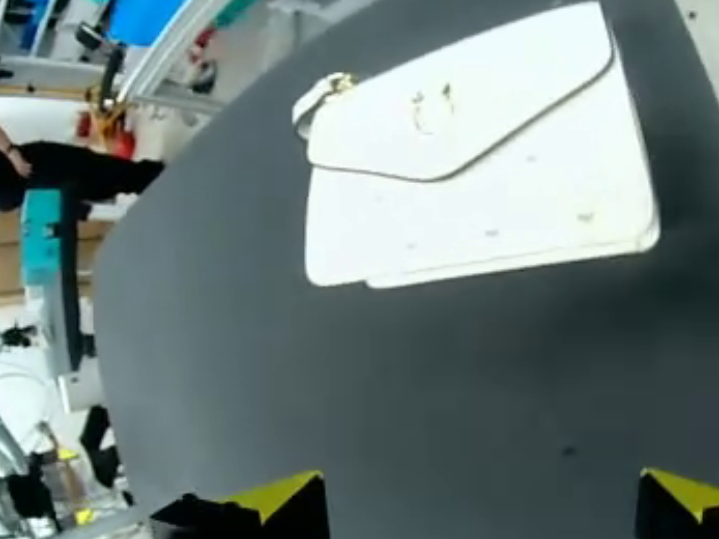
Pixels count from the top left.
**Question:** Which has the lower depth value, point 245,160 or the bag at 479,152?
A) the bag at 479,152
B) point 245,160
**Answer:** A)

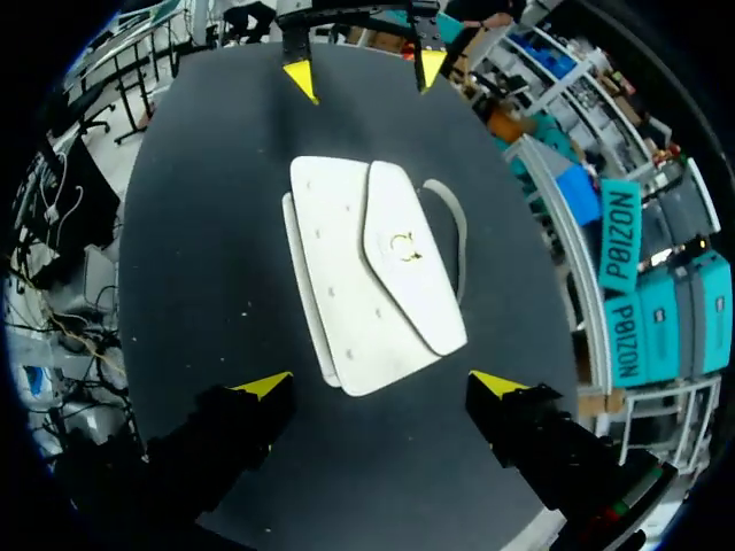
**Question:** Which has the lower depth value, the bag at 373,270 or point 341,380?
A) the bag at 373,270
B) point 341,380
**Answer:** B)

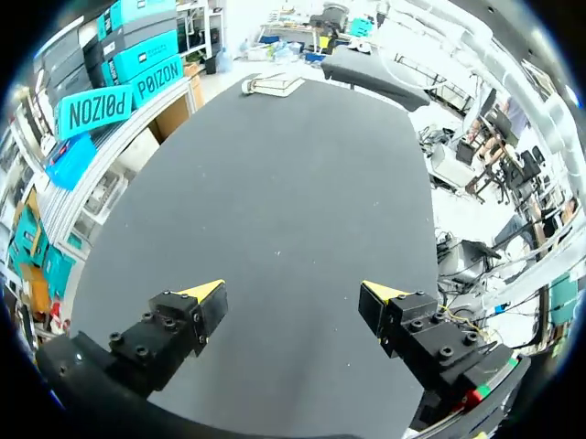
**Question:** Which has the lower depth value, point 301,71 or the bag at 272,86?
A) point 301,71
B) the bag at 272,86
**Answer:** B)

